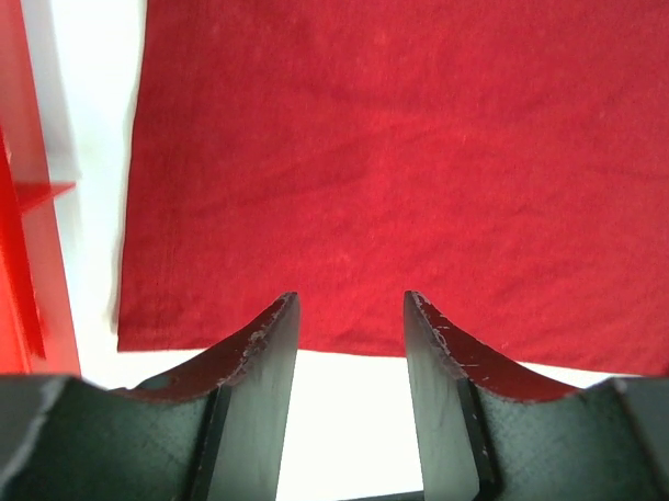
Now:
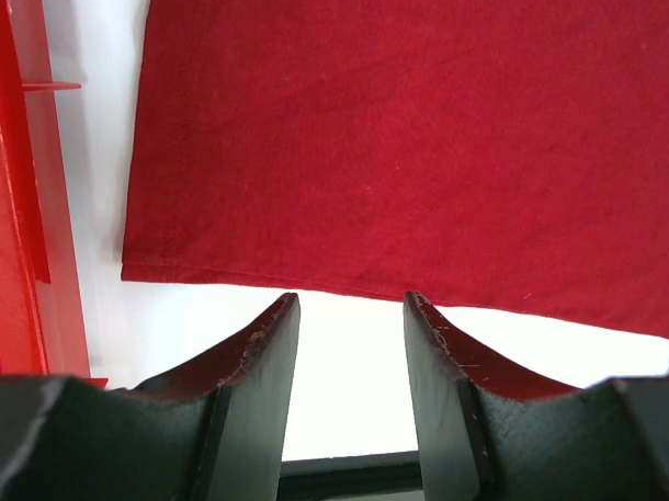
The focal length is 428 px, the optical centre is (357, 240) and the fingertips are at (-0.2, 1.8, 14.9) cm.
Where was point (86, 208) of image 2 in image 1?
[83, 290]
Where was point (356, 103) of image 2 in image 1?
[331, 181]
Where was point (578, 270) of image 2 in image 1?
[554, 318]
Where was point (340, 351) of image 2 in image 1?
[328, 403]
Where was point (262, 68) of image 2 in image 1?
[241, 156]
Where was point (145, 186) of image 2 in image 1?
[137, 267]
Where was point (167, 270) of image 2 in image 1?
[160, 340]
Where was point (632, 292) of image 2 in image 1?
[608, 336]
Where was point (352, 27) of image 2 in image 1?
[323, 116]
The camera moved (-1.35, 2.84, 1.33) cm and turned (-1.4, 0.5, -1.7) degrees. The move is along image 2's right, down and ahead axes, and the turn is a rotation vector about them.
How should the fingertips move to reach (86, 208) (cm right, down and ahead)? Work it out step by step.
Same point in image 1: (83, 290)
Lens distortion: small
Corrected for the turn = (83, 290) rotated by (1.4, -0.5, 1.7) degrees = (77, 271)
Shift in y = 271 − 208 = 63 px
Pixels from centre = 271 − 240 = 31 px
Depth = (focal length × move down − pixels from centre × move ahead) / shift = (428 × 2.84 − 31 × 1.33) / 63 = (1215.52 − 41.23) / 63 = 1174.29 / 63 = 18.6 cm
Right of the camera ≈ -12.0 cm
Down from the camera ≈ -1.3 cm
From the fingertips = (right, down, depth) − fingertips = (-12.0, -1.3, 18.6) − (-0.2, 1.8, 14.9) = (-11.8, -3.1, 3.7) cm
Is that point where the fingertips would close? no
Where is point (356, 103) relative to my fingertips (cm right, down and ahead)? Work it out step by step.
Same point in image 1: (331, 181)
Lens distortion: small
Corrected for the turn = (331, 181) rotated by (1.4, -0.5, 1.7) degrees = (329, 169)
Shift in y = 169 − 103 = 66 px
Pixels from centre = 169 − 240 = -71 px
Depth = (focal length × move down − pixels from centre × move ahead) / shift = (428 × 2.84 − (-71) × 1.33) / 66 = (1215.52 − (-94.43)) / 66 = 1309.95 / 66 = 19.8 cm
Right of the camera = (x − centre x) × depth / focal length = (356 − 357) × 19.8 / 428 = 0.0 cm
Down from the camera = (y − centre y) × depth / focal length = (103 − 240) × 19.8 / 428 = -6.3 cm
From the fingertips = (right, down, depth) − fingertips = (0.0, -6.3, 19.8) − (-0.2, 1.8, 14.9) = (0.2, -8.1, 4.9) cm
Is that point where the fingertips would close? no
